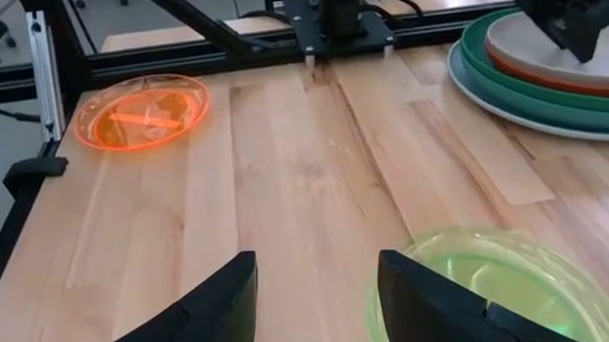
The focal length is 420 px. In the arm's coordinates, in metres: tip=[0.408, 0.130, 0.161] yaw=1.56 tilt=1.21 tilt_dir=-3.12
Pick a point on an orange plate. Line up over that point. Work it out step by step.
Orange plate: at (142, 112)
Where the gripper would land: below the image
Gap right in the image ≈ -0.193 m
Gap up in the image ≈ 0.359 m
Image right, in the arm's axes = (cos(yaw), sin(yaw)) = (cos(1.56), sin(1.56)) = (0.011, 1.000)
Image up, in the arm's axes = (-sin(yaw), cos(yaw)) = (-1.000, 0.011)
Move = gap right · image right + gap up · image up = -0.193 · (0.011, 1.000) + 0.359 · (-1.000, 0.011) = (-0.361, -0.189) m
Goal = tip + move = (0.408, 0.130) + (-0.361, -0.189) = (0.047, -0.059) m
Distance to move = √((-0.361)² + (-0.189)²) = 0.407 m
Lined up before moving (within 0.02 m)? 0.407 ≥ 0.02, so no
